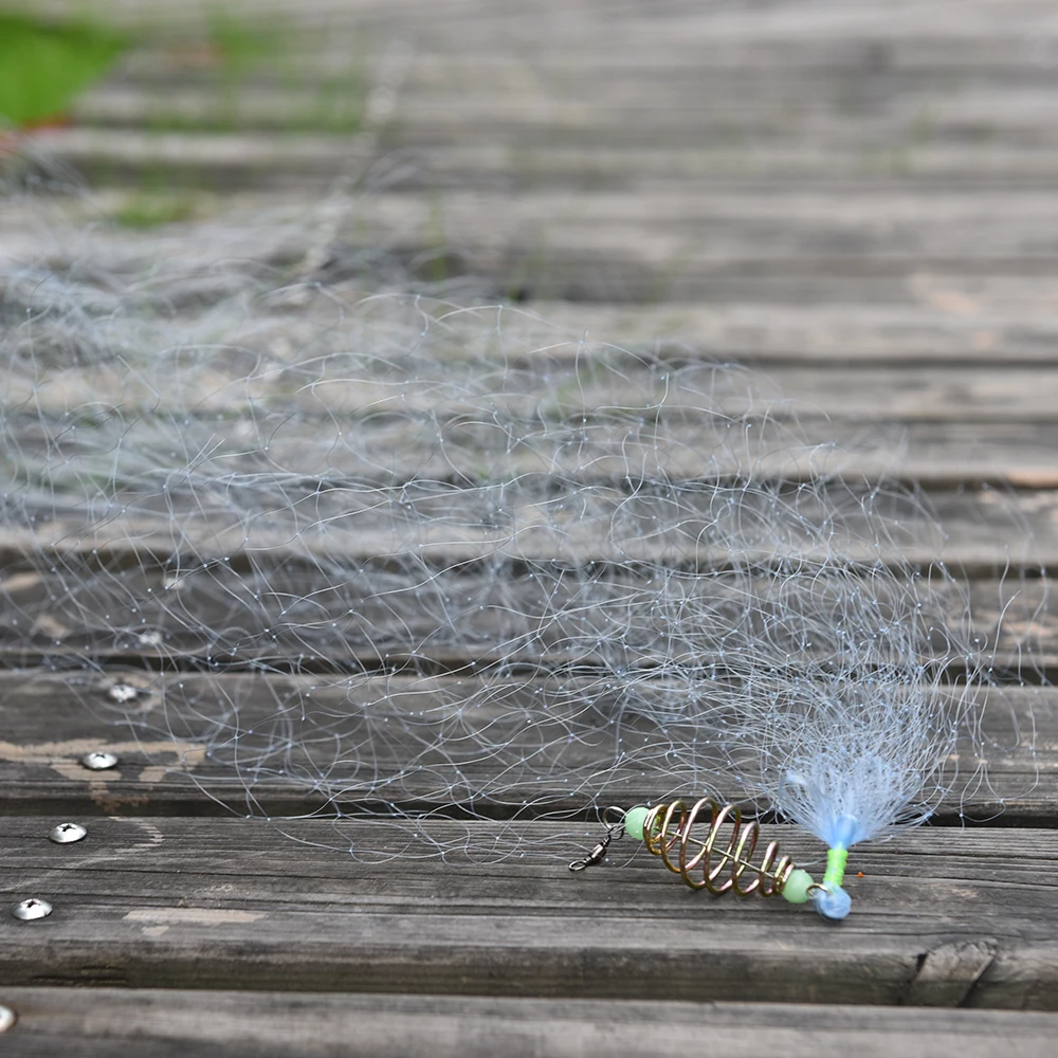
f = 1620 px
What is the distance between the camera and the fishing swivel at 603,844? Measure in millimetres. Close to 409 millimetres.
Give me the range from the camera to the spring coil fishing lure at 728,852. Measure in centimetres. It's about 39.4 centimetres away.
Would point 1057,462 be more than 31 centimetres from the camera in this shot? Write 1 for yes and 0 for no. 1
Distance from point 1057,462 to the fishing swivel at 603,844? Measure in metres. Around 0.289 metres, point to point.
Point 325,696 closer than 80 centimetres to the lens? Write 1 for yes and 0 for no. 1
